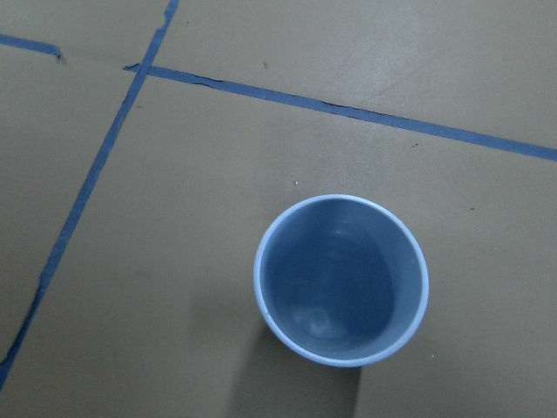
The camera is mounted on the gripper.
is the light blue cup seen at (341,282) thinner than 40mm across no
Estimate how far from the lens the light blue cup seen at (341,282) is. around 27.1cm
